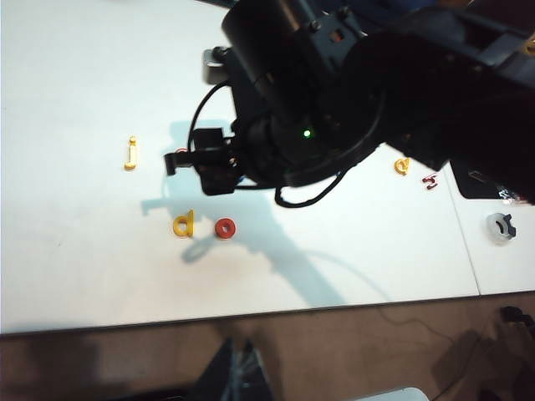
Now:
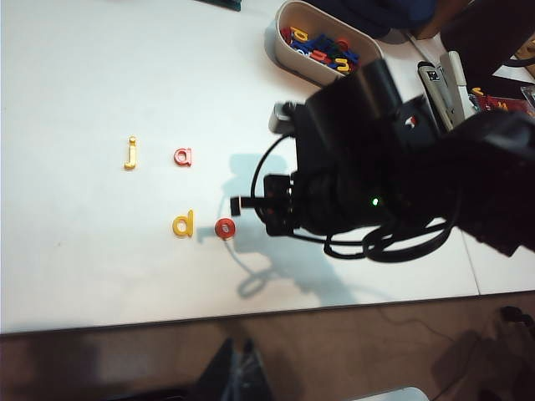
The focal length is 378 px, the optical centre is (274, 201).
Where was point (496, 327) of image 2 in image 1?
[496, 328]
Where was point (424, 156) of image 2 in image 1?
moved
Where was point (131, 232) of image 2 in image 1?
[131, 232]
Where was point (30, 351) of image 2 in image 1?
[30, 351]
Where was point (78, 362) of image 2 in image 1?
[78, 363]
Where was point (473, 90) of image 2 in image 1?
hidden
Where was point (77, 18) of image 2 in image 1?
[77, 18]
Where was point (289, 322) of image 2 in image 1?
[289, 322]
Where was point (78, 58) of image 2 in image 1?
[79, 58]
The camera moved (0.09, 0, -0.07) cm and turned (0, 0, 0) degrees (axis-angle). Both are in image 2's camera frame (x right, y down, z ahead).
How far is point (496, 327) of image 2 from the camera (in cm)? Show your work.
Same point in image 1: (496, 328)
Lens distortion: small
Corrected for the turn = (496, 328) rotated by (0, 0, 0) degrees = (496, 328)
Shift in y = 328 - 327 = 1 px, too small to triangulate
Depth by eye ≈ 153.7 cm
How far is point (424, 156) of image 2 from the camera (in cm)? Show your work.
Same point in image 1: it moved, so can't triangulate
Depth by eye ≈ 22.6 cm
